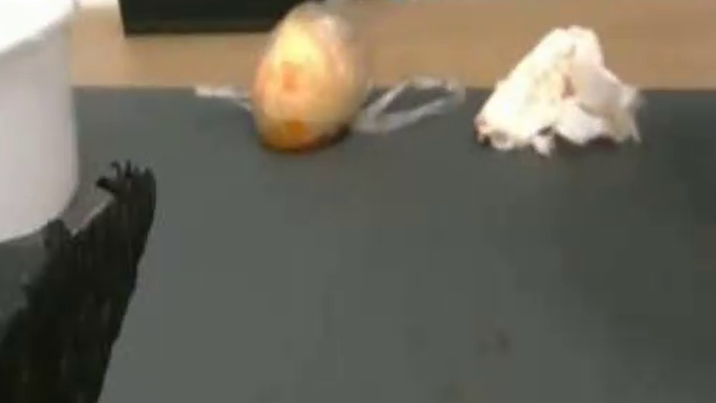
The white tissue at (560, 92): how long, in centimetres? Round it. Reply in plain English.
Best guess, 8 cm.
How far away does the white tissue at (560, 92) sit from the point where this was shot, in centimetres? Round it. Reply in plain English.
Depth: 44 cm.
